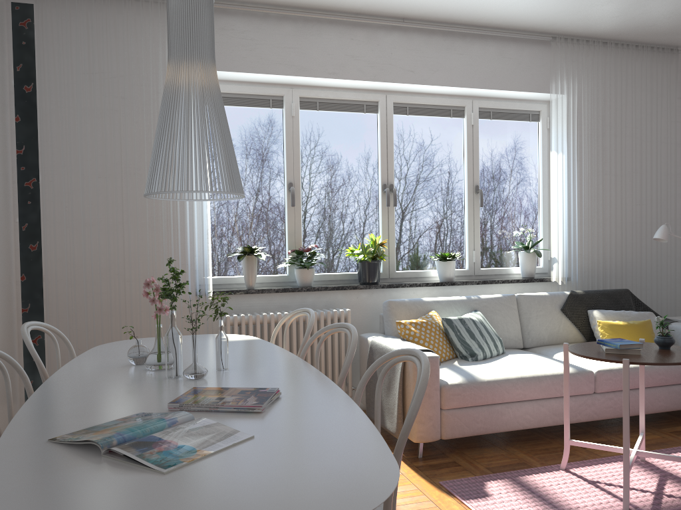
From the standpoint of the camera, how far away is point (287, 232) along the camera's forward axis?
14.6 feet

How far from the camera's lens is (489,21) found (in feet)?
14.6

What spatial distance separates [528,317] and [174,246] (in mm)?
2590

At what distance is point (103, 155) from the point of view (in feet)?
12.4

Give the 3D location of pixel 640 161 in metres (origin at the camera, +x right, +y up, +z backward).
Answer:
(2.54, 0.88, -4.99)

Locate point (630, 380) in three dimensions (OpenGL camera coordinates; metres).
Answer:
(1.83, -0.72, -3.71)

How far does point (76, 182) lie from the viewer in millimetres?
3733

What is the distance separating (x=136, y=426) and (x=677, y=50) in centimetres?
550

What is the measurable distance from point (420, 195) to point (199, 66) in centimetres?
328

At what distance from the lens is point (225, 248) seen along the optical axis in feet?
14.2

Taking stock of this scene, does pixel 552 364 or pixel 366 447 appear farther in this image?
pixel 552 364

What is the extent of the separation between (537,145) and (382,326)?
2.22 metres

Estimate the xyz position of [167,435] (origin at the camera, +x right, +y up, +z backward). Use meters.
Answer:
(-0.39, -0.39, -1.34)

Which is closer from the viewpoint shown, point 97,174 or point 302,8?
point 97,174

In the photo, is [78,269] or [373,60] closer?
[78,269]

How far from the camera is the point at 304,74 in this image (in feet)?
13.9

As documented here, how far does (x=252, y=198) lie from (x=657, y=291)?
11.6ft

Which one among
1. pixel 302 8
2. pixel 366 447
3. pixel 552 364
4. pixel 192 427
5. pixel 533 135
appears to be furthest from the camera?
pixel 533 135

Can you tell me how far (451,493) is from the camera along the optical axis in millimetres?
2880

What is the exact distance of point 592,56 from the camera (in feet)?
15.8

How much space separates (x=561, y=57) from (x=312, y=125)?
6.87ft

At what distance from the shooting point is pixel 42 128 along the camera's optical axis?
3.66 meters

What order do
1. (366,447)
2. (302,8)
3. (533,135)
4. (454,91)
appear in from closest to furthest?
(366,447)
(302,8)
(454,91)
(533,135)
